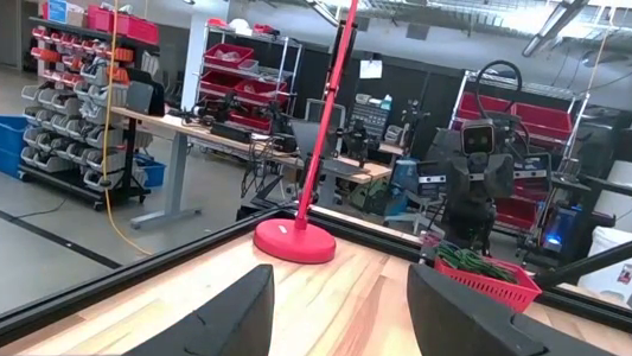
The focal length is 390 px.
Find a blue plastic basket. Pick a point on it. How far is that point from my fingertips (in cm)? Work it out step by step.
Where the fingertips would meet: pixel (344, 284), depth ≈ 11.0 cm
Blue plastic basket: pixel (1, 128), depth ≈ 308.6 cm
Ahead = object depth - fingertip depth = 308.6 - 11.0 = 297.6 cm
Right of the fingertips ≈ -250.9 cm
Down from the fingertips ≈ -73.9 cm
Straight-line distance = √(ahead² + right² + down²) = √(297.6² + (-250.9)² + (-73.9)²) = 396.2 cm
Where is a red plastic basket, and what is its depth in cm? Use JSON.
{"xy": [515, 294], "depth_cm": 58.1}
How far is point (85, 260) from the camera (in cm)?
215.9
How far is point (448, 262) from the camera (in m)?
0.599
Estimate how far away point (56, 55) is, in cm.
289.5
